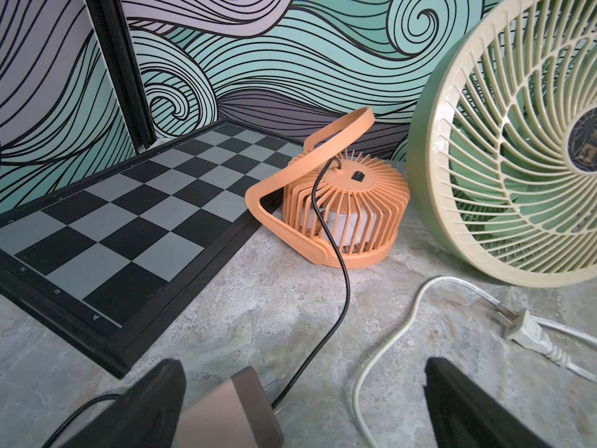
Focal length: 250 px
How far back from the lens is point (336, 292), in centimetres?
21.6 centimetres
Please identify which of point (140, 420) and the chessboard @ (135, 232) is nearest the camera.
point (140, 420)
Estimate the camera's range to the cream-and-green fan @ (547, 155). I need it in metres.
0.188 metres
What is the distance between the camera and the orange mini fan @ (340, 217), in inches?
8.4 inches
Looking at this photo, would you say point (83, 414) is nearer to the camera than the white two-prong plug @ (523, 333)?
yes
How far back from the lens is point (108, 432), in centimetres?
6.1 centimetres
